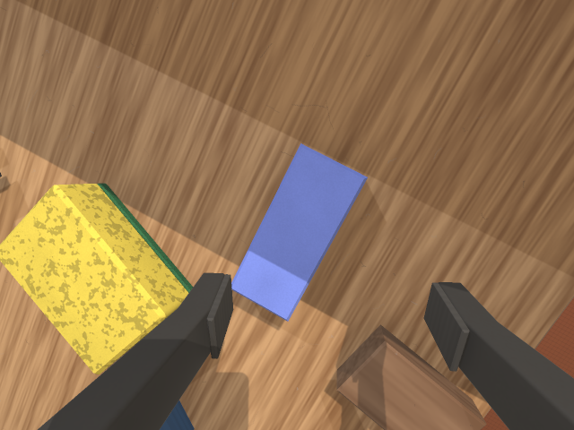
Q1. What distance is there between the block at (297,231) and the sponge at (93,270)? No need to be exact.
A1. 4in

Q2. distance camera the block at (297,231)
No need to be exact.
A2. 6in

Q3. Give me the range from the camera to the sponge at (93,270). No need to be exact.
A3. 6in

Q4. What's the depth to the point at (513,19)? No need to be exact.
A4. 5in

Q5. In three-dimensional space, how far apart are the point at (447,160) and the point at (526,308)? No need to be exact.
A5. 3in

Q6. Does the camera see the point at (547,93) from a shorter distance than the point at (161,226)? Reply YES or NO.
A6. YES

